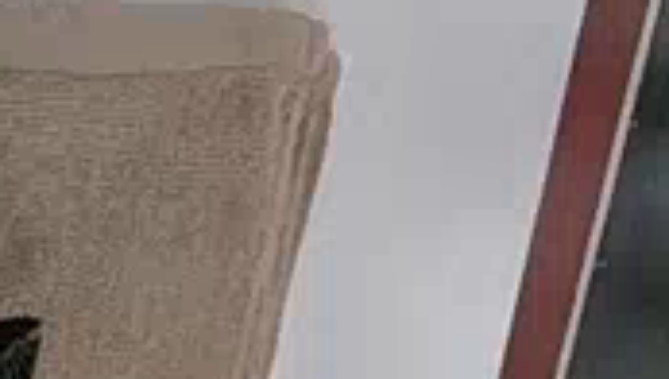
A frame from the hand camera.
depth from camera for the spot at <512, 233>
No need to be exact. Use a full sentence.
The camera is separated from the spot at <512, 233> by 426 mm.
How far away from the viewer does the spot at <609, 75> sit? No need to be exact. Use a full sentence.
Along the camera's viewing axis, the spot at <609, 75> is 2710 mm out.
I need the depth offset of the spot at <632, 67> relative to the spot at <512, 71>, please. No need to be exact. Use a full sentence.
The distance from the camera to the spot at <632, 67> exceeds that to the spot at <512, 71> by 2455 mm.
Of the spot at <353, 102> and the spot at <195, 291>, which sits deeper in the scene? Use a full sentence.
Between the spot at <353, 102> and the spot at <195, 291>, the object deeper in the scene is the spot at <353, 102>.
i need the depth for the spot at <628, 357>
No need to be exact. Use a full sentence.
The spot at <628, 357> has a depth from the camera of 3773 mm.
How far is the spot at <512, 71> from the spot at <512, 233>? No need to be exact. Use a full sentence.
A straight line from the spot at <512, 71> to the spot at <512, 233> would be 89 mm long.
